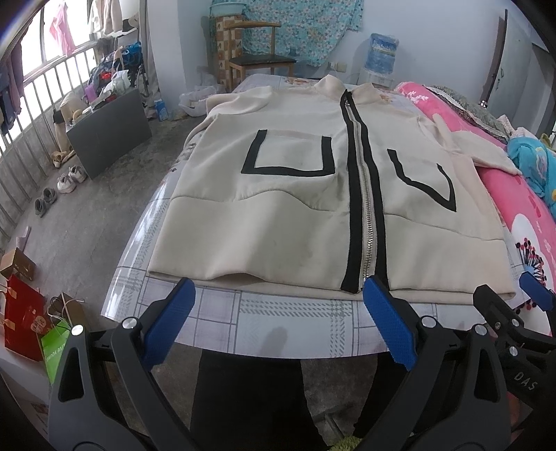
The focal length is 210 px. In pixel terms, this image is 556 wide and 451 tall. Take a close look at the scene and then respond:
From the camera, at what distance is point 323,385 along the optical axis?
20.35 inches

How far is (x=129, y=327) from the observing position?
0.062 metres

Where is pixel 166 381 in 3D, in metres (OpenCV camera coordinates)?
(-0.379, 0.538, 0.488)

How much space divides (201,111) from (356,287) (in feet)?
5.469

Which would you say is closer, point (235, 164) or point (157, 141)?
point (235, 164)

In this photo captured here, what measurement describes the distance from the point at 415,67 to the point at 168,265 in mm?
2409

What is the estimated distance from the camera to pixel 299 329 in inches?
7.12

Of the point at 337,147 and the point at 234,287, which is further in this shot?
the point at 337,147

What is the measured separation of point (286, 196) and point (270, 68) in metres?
1.805

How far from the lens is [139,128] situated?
114.9cm

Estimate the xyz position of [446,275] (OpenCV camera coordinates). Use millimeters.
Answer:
(204, 66, 196)

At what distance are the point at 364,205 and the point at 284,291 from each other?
138 millimetres

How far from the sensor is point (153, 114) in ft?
4.711

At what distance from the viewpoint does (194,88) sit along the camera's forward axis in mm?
1432

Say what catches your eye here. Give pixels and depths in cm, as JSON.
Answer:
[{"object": "cream jacket", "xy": [313, 215], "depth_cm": 23.7}, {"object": "table", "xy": [278, 319], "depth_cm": 18.7}]

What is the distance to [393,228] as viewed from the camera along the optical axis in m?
0.233

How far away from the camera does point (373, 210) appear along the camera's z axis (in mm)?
240
